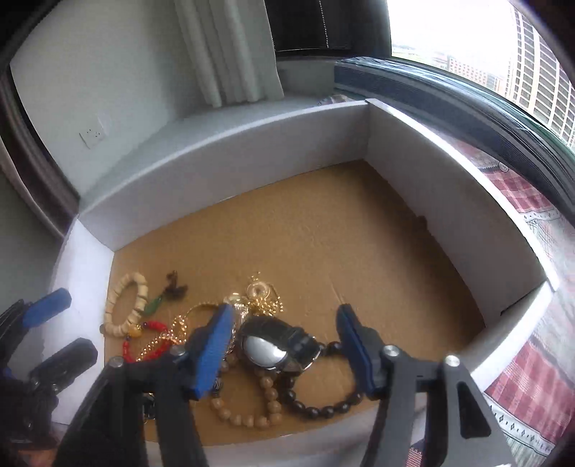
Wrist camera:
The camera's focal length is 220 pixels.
<question>Tell me which of the spot at (321, 255) and the spot at (174, 235) sits nearer to the lens. Answer in JSON.</question>
<answer>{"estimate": "spot at (321, 255)"}</answer>
<question>Tell me which of the spot at (134, 240) and the spot at (364, 203) sits nearer to the lens. Answer in JSON.</question>
<answer>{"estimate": "spot at (364, 203)"}</answer>
<question>Tell me which of the spot at (253, 249) and the spot at (191, 138) sits nearer to the lens. Answer in JSON.</question>
<answer>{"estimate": "spot at (253, 249)"}</answer>
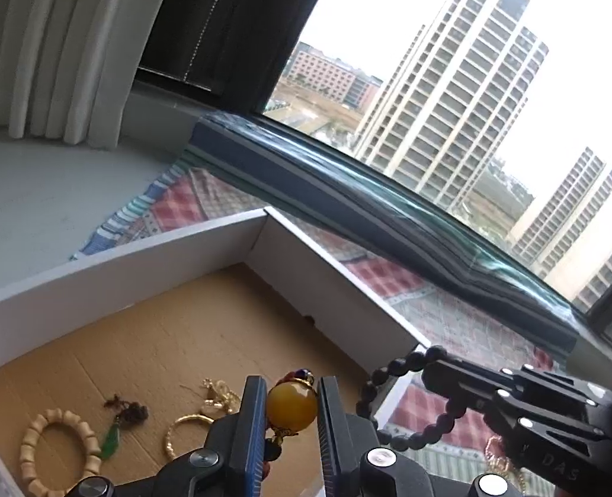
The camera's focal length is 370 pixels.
<question>Tell me which of the spot at (290, 73) and the spot at (39, 462) sits nearer to the lens. Answer in JSON.</question>
<answer>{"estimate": "spot at (39, 462)"}</answer>
<question>Tell me which of the spot at (439, 496) and the spot at (487, 212) sits nearer to the lens. Answer in JSON.</question>
<answer>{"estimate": "spot at (439, 496)"}</answer>
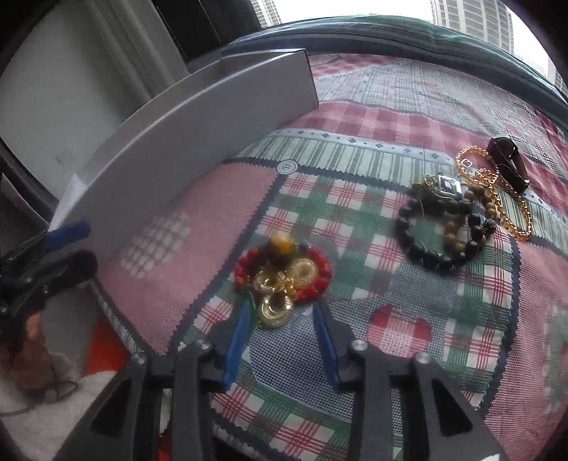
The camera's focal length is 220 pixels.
<question>Tell me which of the spot at (355, 356) and the spot at (250, 144) sits nearer to the lens. Answer in JSON.</question>
<answer>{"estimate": "spot at (355, 356)"}</answer>
<question>Tell me which of the spot at (388, 335) and the spot at (111, 260) sits nearer to the lens. Answer in JSON.</question>
<answer>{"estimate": "spot at (388, 335)"}</answer>
